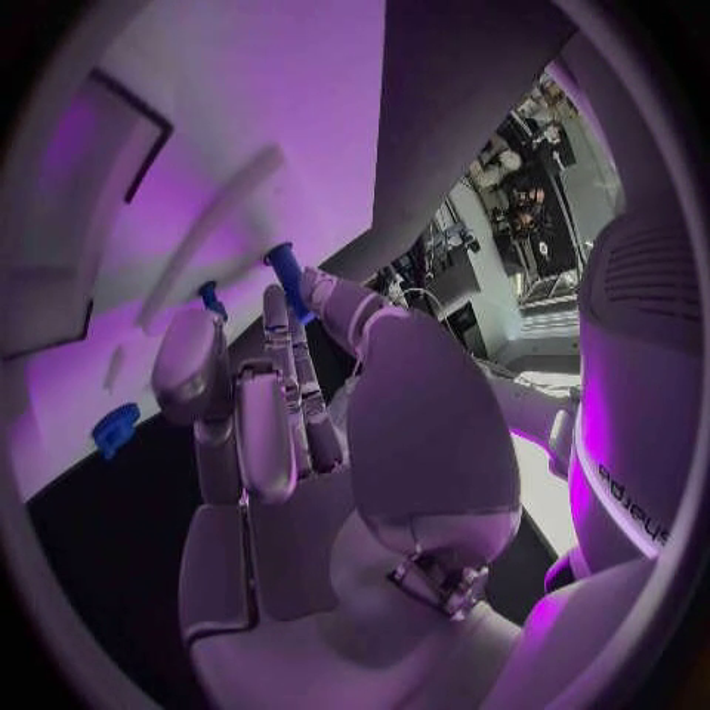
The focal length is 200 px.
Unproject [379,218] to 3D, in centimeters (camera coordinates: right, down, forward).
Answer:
(3.3, -12.6, 21.0)

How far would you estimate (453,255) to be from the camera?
4.315ft

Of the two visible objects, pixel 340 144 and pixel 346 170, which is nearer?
pixel 340 144

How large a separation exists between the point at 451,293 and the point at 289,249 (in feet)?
4.938

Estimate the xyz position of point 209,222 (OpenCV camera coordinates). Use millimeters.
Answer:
(-60, -44, 64)

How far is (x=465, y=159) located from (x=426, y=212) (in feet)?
0.448

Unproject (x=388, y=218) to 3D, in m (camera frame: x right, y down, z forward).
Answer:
(0.047, -0.138, 0.229)

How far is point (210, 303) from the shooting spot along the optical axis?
0.095 meters

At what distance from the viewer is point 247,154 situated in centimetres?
5.4

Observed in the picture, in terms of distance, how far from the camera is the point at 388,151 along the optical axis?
0.105 m

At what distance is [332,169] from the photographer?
0.092 meters

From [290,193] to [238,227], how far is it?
0.100 ft

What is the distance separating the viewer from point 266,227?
9.7 centimetres

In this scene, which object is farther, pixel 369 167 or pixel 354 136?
pixel 369 167

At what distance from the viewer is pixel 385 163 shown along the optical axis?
117mm

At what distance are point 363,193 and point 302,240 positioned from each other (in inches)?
2.20

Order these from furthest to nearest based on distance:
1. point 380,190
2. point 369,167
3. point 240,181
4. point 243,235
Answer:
1. point 380,190
2. point 369,167
3. point 243,235
4. point 240,181

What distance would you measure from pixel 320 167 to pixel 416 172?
11.8cm

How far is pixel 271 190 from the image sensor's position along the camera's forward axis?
0.254ft

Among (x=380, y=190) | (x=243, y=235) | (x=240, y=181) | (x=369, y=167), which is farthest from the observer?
(x=380, y=190)

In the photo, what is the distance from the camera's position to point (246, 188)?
0.217ft

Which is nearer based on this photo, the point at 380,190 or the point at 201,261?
the point at 201,261

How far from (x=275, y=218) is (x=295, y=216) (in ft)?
0.053
